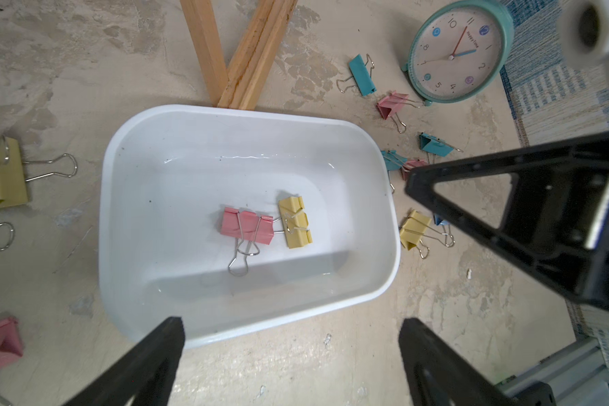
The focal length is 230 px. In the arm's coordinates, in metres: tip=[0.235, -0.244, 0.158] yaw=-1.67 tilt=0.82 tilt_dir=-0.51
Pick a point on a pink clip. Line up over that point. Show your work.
Pink clip: at (247, 216)
Where the gripper would land: (238, 293)
Error right in the image ~ 0.003 m
Error up in the image ~ 0.068 m
Image right, in the arm's axes = (cos(yaw), sin(yaw)) = (cos(-1.67), sin(-1.67)) = (-0.099, -0.995)
Image up, in the arm's axes = (-sin(yaw), cos(yaw)) = (0.995, -0.099)
Move = error right * image right + error up * image up = 0.003 * (-0.099, -0.995) + 0.068 * (0.995, -0.099) = (0.067, -0.010) m
Goal = tip + move = (0.235, -0.244) + (0.067, -0.010) = (0.302, -0.254) m
Length of the move = sqrt(0.067**2 + (-0.010)**2) = 0.068 m
Lined up before the move (within 0.02 m)? 0.068 >= 0.02, so no
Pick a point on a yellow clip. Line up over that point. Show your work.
Yellow clip: at (290, 206)
Where the gripper would land: (238, 293)
Error right in the image ~ 0.047 m
Error up in the image ~ 0.080 m
Image right, in the arm's axes = (cos(yaw), sin(yaw)) = (cos(-1.67), sin(-1.67)) = (-0.099, -0.995)
Image up, in the arm's axes = (-sin(yaw), cos(yaw)) = (0.995, -0.099)
Move = error right * image right + error up * image up = 0.047 * (-0.099, -0.995) + 0.080 * (0.995, -0.099) = (0.075, -0.055) m
Goal = tip + move = (0.235, -0.244) + (0.075, -0.055) = (0.310, -0.299) m
Length of the move = sqrt(0.075**2 + (-0.055)**2) = 0.093 m
Lined up before the move (within 0.02 m)? 0.093 >= 0.02, so no
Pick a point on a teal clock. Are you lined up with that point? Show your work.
Teal clock: at (463, 40)
Where the gripper would land: (238, 293)
Error right in the image ~ 0.272 m
Error up in the image ~ 0.300 m
Image right, in the arm's axes = (cos(yaw), sin(yaw)) = (cos(-1.67), sin(-1.67)) = (-0.099, -0.995)
Image up, in the arm's axes = (-sin(yaw), cos(yaw)) = (0.995, -0.099)
Move = error right * image right + error up * image up = 0.272 * (-0.099, -0.995) + 0.300 * (0.995, -0.099) = (0.272, -0.300) m
Goal = tip + move = (0.235, -0.244) + (0.272, -0.300) = (0.507, -0.544) m
Length of the move = sqrt(0.272**2 + (-0.300)**2) = 0.405 m
Lined up (within 0.02 m)? 0.405 >= 0.02, so no
